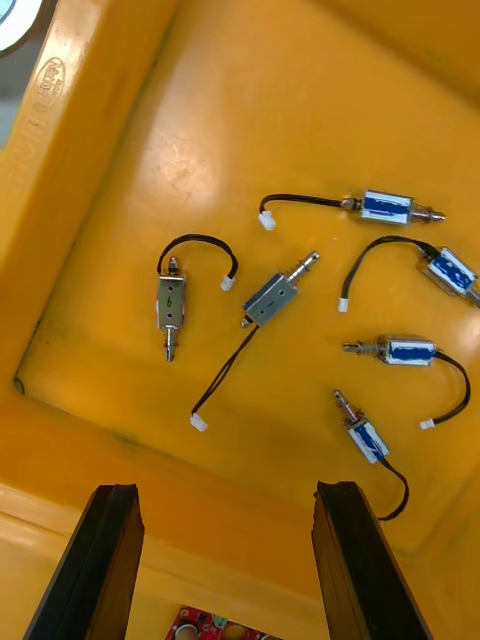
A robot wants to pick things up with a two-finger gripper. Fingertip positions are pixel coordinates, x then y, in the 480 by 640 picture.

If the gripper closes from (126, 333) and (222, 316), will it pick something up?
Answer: Yes

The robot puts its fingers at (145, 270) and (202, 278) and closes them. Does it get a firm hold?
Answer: Yes

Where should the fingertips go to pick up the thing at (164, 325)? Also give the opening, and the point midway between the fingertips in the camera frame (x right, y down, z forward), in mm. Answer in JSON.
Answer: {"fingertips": [[139, 314], [202, 319]], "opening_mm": 36, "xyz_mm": [-34, 4, 229]}

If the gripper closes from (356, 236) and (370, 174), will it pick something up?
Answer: Yes

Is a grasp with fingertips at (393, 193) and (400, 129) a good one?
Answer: No

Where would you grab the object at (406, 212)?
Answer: [[377, 237], [396, 184]]

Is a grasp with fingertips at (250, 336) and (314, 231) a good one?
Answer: Yes

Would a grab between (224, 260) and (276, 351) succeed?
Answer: Yes

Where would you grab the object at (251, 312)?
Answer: [[259, 260], [302, 306]]

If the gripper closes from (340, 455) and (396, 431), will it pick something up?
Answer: Yes

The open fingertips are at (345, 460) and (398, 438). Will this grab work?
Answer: Yes

